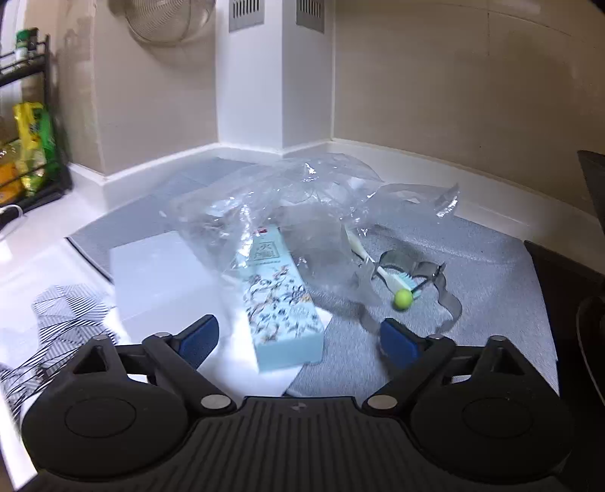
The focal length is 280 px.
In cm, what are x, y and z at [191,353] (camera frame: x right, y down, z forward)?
(-4.2, 3.9, 9.9)

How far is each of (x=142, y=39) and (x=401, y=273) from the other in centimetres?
46.2

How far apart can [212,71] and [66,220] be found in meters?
0.358

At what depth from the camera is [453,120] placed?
367 mm

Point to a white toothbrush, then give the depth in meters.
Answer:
(382, 271), 0.222 meters

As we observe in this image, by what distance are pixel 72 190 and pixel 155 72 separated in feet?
1.215

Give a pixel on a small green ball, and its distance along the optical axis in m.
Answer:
(403, 299), 0.193 m

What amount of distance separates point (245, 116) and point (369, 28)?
0.271 m

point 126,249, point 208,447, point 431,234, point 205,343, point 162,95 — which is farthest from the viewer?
point 162,95

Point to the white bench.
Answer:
[41, 257]

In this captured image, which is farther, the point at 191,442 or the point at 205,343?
the point at 205,343

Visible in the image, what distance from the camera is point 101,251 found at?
25.3cm

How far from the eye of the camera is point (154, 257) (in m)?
0.178

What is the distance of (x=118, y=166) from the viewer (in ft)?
1.129

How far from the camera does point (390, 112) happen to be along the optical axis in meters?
0.426

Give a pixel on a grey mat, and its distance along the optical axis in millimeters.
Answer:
(472, 273), 229 millimeters

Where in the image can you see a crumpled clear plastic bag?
[302,197]

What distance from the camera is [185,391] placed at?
0.197 ft

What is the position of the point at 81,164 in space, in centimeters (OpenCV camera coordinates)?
(-43.0, -17.4, 41.3)

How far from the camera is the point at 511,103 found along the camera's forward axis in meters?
0.295

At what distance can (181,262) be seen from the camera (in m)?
0.172

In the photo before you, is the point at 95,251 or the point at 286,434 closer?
the point at 286,434

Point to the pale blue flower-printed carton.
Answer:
(281, 307)
